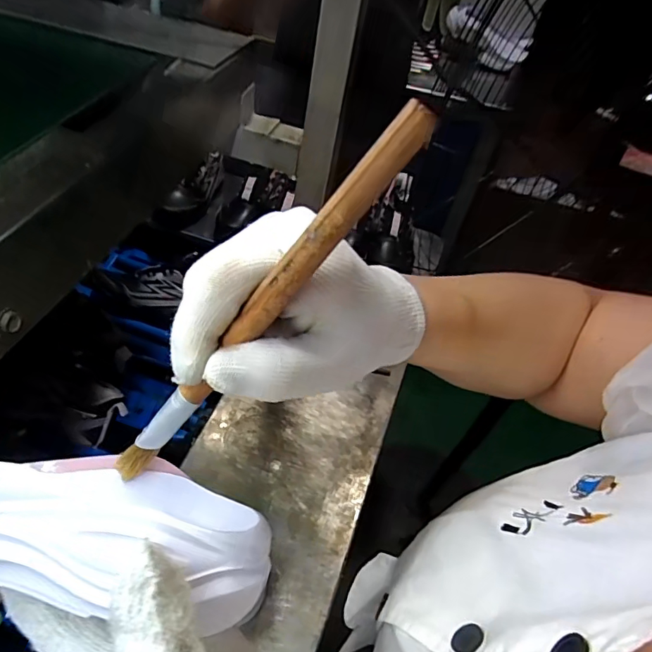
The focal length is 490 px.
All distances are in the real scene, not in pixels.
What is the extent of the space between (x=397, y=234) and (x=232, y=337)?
832 mm

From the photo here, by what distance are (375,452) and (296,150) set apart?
402mm

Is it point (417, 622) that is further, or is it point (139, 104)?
point (139, 104)

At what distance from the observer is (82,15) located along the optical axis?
1.820 feet

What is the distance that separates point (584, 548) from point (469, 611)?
66 millimetres

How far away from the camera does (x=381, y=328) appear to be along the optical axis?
0.724 ft

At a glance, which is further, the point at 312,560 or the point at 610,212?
the point at 610,212

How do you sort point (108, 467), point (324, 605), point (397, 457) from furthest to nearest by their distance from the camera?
point (397, 457) > point (324, 605) > point (108, 467)

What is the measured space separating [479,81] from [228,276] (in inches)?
77.75

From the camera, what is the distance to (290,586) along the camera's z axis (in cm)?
52.5

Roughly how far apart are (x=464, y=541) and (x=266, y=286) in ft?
0.679

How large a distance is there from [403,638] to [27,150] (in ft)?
1.443

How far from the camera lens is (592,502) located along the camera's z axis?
25.1 centimetres

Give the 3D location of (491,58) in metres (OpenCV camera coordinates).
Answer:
(0.543, -0.893, 1.883)

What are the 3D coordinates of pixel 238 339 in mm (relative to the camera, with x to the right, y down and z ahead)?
(-32, 5, 172)

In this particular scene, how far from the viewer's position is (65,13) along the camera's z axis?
0.557 m

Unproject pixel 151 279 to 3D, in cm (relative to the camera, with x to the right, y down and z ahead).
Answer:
(-30.9, -7.9, 84.3)

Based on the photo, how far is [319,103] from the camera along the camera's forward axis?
0.579 m

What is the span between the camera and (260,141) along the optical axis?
63.0 cm

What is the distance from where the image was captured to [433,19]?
2.026m

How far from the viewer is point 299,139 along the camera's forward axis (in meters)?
0.625

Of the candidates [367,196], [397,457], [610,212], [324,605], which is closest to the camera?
[367,196]

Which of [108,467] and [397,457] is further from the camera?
[397,457]
